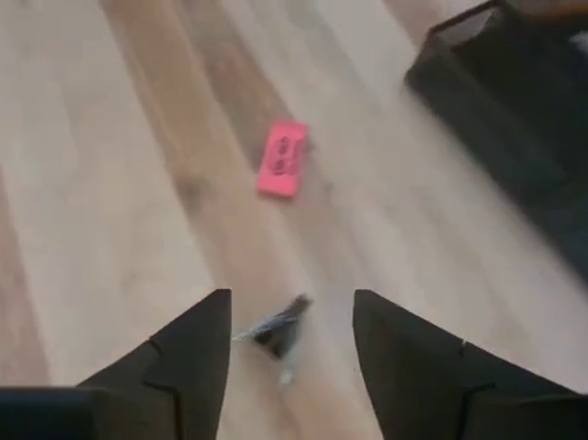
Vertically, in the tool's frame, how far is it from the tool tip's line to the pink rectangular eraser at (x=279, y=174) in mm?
Viewed through the wrist-mounted camera, the pink rectangular eraser at (x=279, y=174) is displaced vertically from the gripper's boresight by 6 millimetres up.
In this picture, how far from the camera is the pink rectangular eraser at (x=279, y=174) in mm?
Looking through the camera, the pink rectangular eraser at (x=279, y=174) is about 225 millimetres away.
